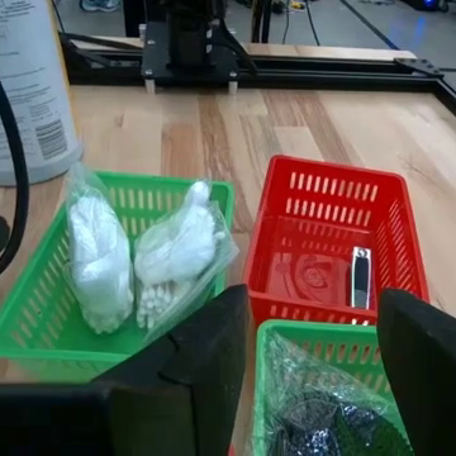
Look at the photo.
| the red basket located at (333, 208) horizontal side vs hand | right |
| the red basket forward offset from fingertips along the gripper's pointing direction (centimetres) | 25 |
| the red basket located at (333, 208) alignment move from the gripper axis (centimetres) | right: 4, down: 5 |
